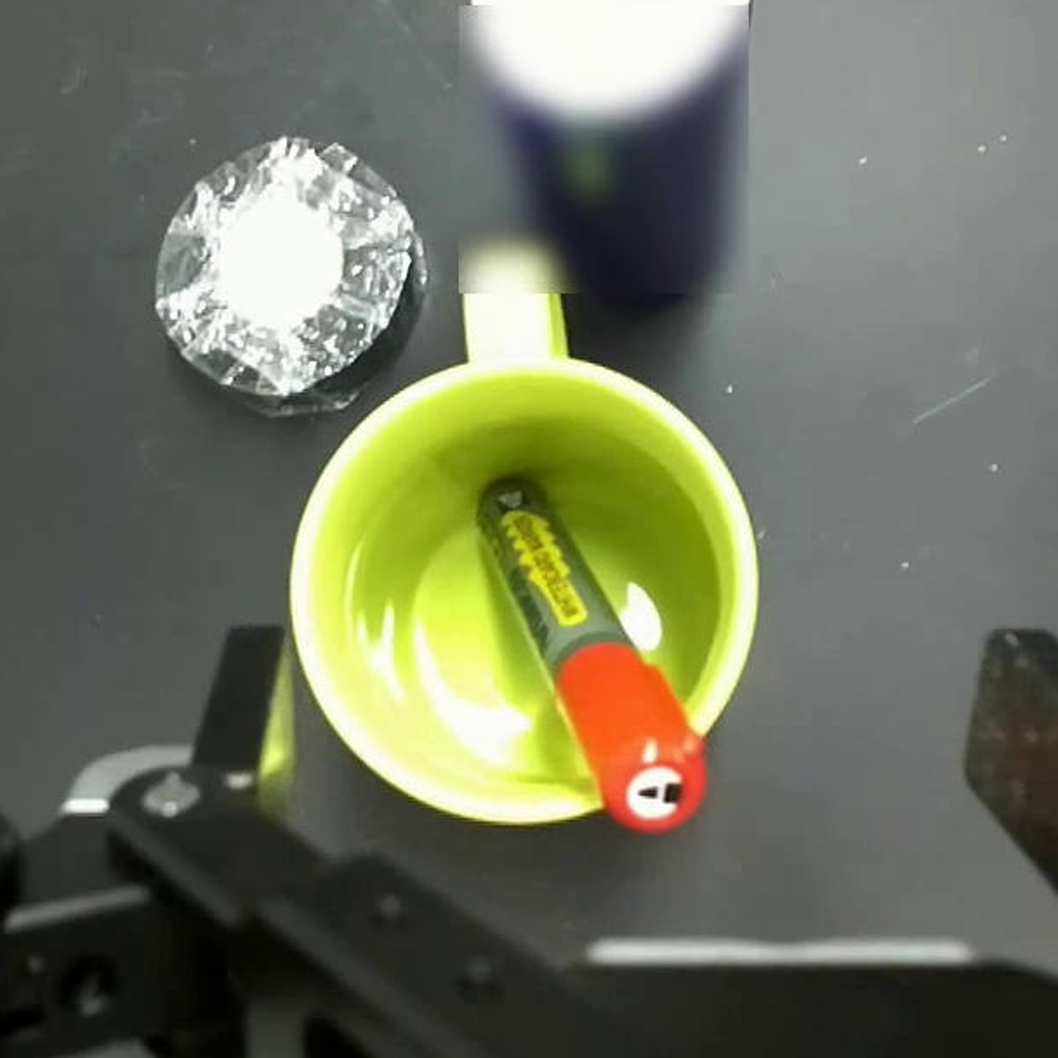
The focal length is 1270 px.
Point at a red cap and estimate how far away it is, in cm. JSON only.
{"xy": [622, 711], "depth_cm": 22.1}
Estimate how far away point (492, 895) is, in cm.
32.1
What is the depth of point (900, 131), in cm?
33.2
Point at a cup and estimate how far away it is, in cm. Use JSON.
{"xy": [421, 667], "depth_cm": 32.3}
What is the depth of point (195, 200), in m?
0.352
